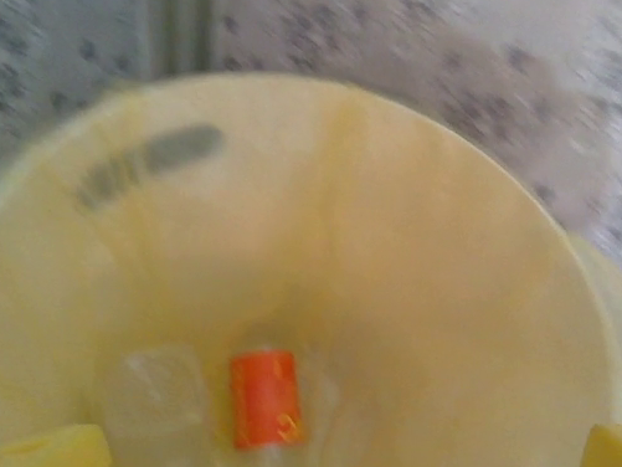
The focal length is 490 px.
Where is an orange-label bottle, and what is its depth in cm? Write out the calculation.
Location: (263, 374)
Endpoints: (259, 352), (269, 443)
Size in the image = sqrt((269 - 259)^2 + (443 - 352)^2) = 92 px
Actual size ≈ 7.3 cm
Depth = focal length * actual size / size in the image = 490 * 7.3 / 92 = 38.9 cm
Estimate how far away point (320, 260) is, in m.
0.339
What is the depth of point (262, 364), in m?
0.401
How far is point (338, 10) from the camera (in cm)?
28.2
